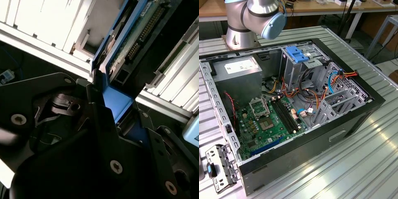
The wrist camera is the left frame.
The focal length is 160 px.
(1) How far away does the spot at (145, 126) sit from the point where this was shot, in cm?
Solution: 11.2
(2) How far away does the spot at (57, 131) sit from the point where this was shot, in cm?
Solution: 150.7
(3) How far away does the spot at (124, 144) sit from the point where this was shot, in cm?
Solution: 9.0
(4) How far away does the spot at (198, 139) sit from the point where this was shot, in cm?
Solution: 46.2
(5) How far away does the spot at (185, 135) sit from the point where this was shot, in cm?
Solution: 45.6
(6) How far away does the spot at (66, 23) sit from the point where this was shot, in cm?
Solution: 32.1
